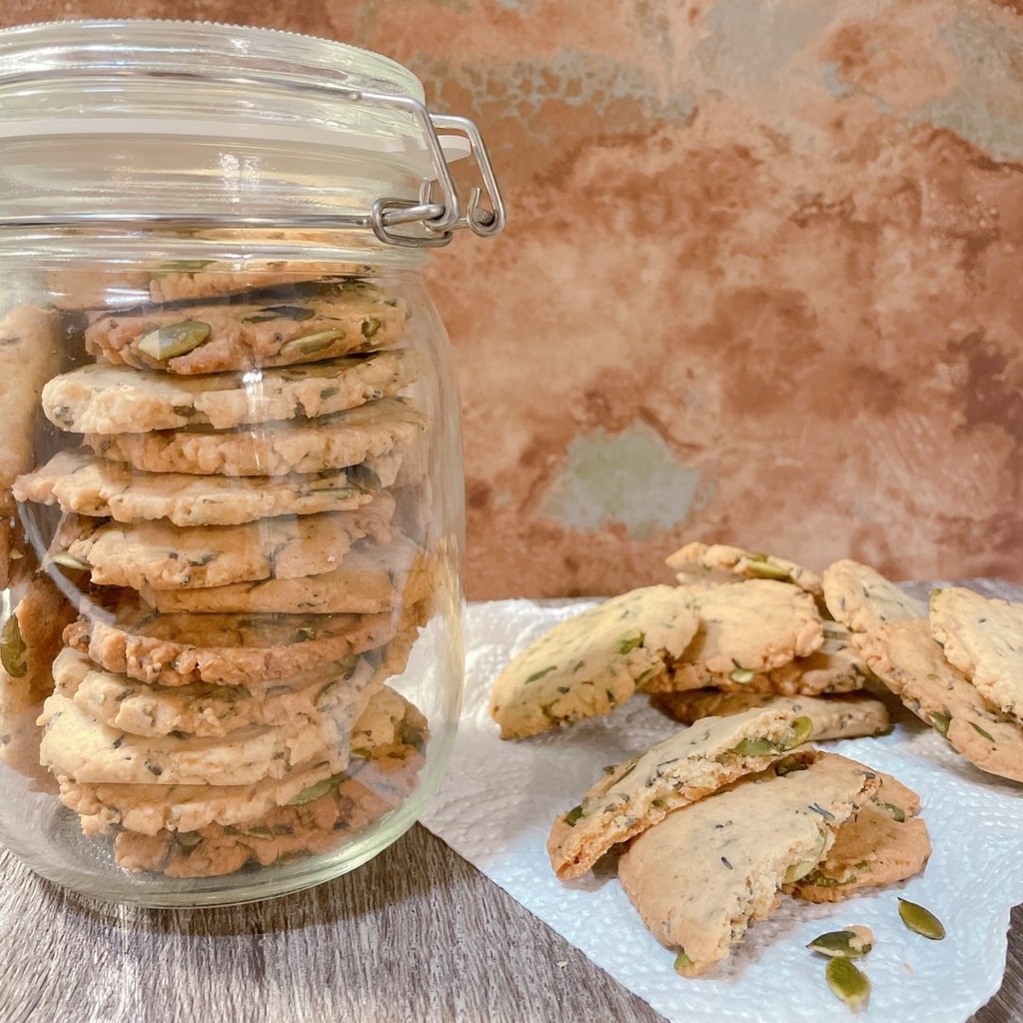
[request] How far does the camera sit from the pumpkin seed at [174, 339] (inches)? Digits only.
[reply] 10.6
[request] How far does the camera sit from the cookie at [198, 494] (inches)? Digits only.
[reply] 10.5
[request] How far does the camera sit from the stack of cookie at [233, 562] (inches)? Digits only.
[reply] 10.6
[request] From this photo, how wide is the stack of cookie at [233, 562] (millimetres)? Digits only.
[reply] 70
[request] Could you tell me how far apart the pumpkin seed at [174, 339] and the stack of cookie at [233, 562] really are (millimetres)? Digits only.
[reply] 41
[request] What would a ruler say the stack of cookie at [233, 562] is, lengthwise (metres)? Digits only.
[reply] 0.107
